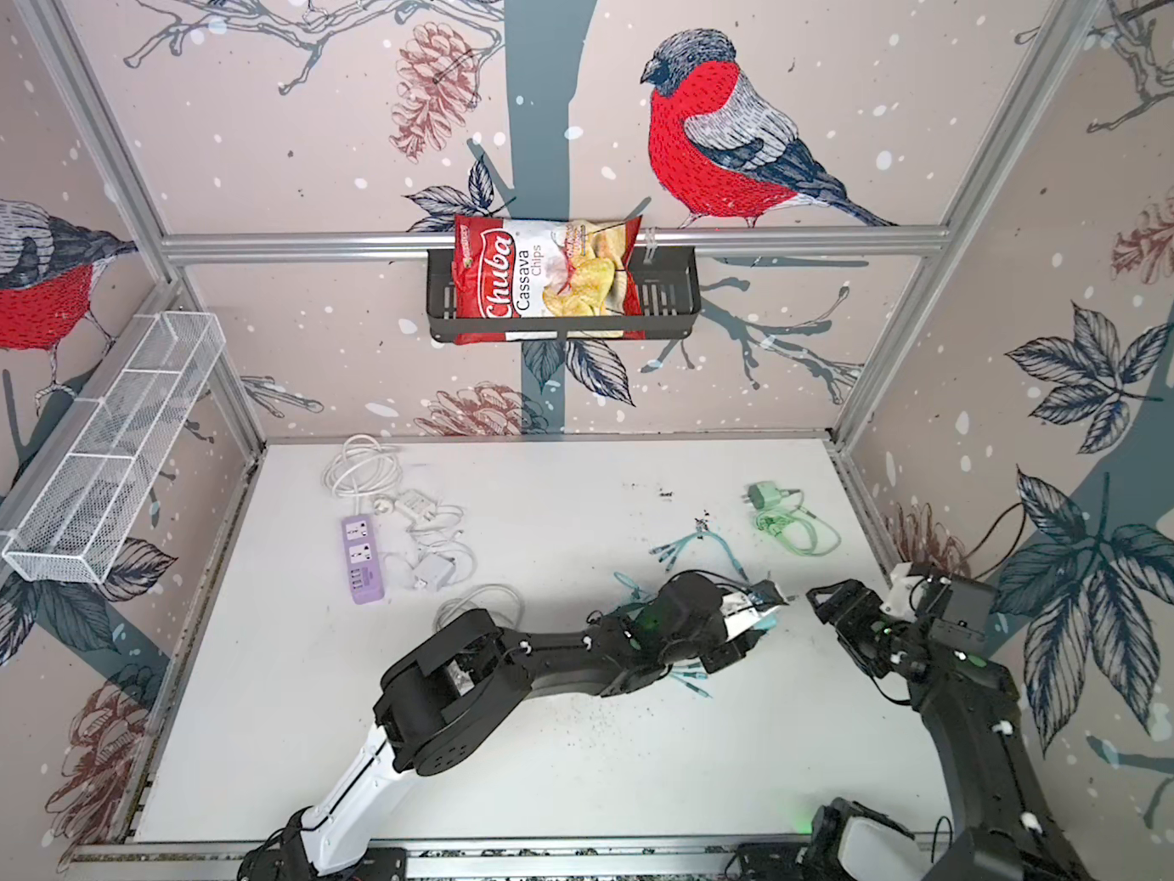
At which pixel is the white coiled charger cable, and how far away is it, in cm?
(371, 470), 119.1 cm
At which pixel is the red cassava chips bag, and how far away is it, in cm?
(505, 268), 91.1 cm
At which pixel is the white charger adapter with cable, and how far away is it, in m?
(438, 556), 1.048 m
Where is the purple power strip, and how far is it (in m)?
(364, 558), 1.030 m
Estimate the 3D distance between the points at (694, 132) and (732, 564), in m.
0.669
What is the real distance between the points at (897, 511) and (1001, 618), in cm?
28.6
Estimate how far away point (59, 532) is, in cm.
71.0
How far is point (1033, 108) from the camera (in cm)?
81.1
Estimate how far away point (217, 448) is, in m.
1.168
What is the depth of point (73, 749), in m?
0.776
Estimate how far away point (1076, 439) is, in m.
0.740
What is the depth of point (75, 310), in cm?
80.7
